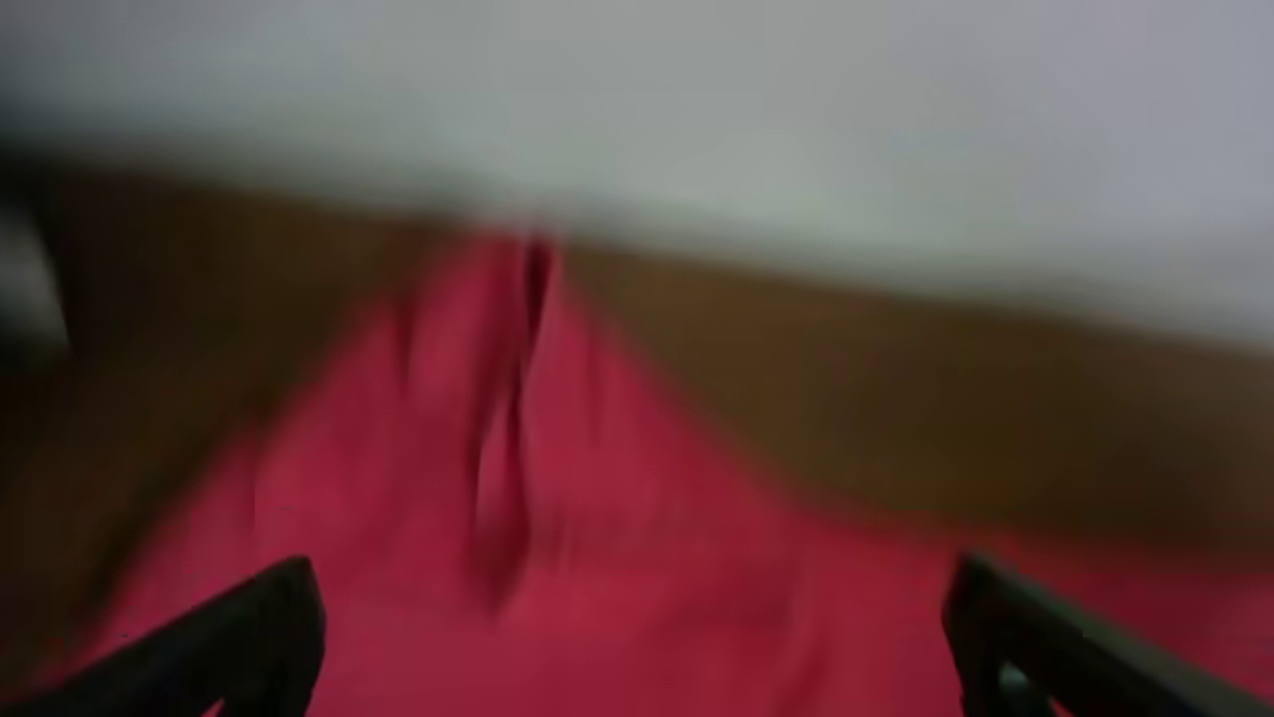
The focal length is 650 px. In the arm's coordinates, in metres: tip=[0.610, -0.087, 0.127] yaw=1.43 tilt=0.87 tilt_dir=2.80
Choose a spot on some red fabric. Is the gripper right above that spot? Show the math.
Red fabric: at (568, 566)
Spot straight below the gripper: (538, 607)
Gap right in the picture ~ 0.009 m
Gap up in the picture ~ 0.012 m
Picture right, in the arm's axes = (cos(yaw), sin(yaw)) = (cos(1.43), sin(1.43)) = (0.140, 0.990)
Picture up, in the arm's axes = (-sin(yaw), cos(yaw)) = (-0.990, 0.140)
Move = gap right * picture right + gap up * picture up = 0.009 * (0.140, 0.990) + 0.012 * (-0.990, 0.140) = (-0.011, 0.011) m
Target = tip + move = (0.610, -0.087) + (-0.011, 0.011) = (0.599, -0.076) m
Length of the move = sqrt((-0.011)**2 + 0.011**2) = 0.016 m
Lined up (within 0.02 m)? 0.016 < 0.02, so yes
